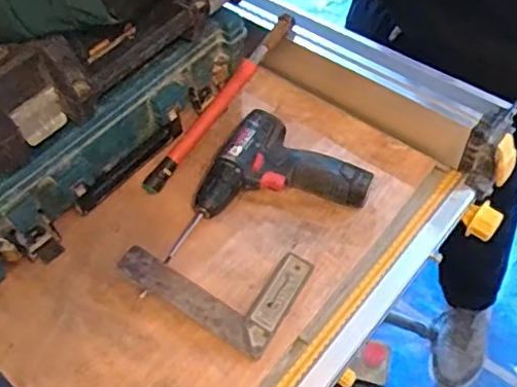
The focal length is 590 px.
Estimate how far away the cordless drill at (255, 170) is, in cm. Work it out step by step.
Endpoints: (169, 250), (369, 191)
Physical size ≈ 24.6 cm
Apparent size = √((369 − 169)² + (250 − 191)²) = 209 px
Distance = focal length × physical size ÷ apparent size = 590 × 24.6 ÷ 209 = 69.4 cm
